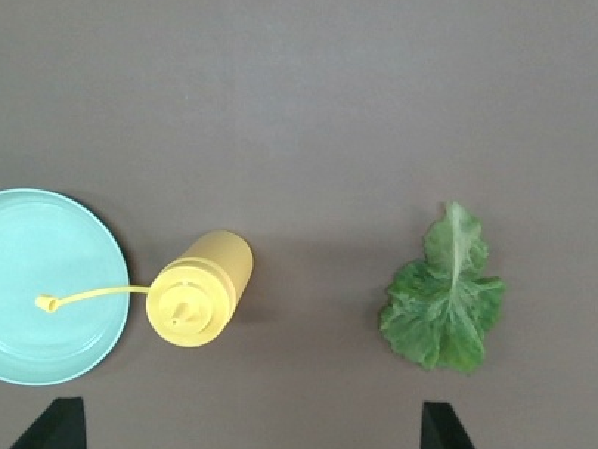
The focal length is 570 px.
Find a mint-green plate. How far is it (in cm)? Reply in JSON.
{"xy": [22, 242], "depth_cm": 57.0}
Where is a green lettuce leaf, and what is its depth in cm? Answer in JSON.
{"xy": [443, 307], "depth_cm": 55.9}
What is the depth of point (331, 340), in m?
0.585
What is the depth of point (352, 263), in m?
0.576
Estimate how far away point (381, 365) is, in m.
0.588
